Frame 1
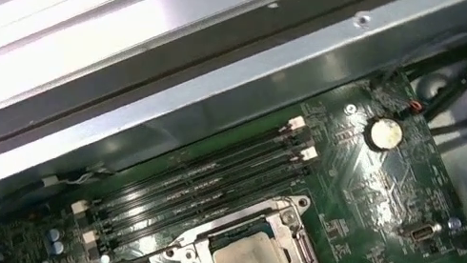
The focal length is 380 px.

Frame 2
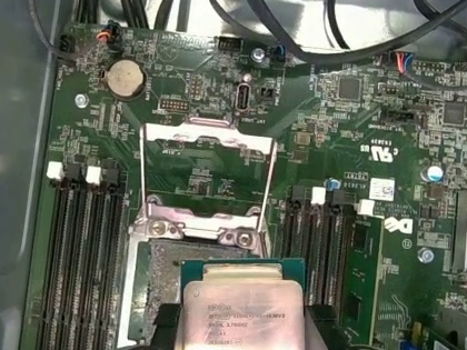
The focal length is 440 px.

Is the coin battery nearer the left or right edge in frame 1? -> Right.
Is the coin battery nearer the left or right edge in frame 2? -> Left.
